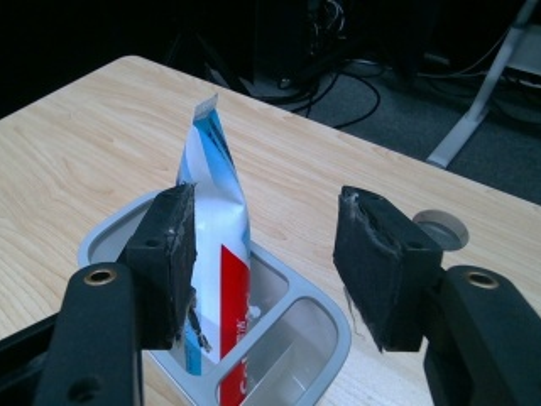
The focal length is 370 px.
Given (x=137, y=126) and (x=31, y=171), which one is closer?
(x=31, y=171)

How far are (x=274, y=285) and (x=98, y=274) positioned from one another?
0.451ft

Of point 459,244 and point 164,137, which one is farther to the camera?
point 164,137

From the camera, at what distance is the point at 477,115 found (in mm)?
1515

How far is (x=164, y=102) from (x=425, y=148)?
1.214 meters

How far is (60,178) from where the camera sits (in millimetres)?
400

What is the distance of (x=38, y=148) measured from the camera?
1.427 feet

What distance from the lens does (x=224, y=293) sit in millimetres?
190

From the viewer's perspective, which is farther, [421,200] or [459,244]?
[421,200]

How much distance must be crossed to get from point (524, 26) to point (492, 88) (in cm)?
21.7

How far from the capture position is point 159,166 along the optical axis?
1.363 ft

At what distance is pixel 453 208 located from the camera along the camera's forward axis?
378 millimetres

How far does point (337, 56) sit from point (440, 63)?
54.6cm

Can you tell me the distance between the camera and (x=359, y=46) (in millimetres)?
1845

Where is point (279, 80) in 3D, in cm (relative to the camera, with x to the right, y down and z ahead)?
(3.6, -52.4, 157.9)

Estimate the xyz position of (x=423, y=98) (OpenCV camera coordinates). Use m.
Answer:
(0.675, -0.464, 1.702)

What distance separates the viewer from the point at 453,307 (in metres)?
0.068

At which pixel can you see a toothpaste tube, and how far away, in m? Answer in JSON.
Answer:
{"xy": [220, 220], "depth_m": 0.181}
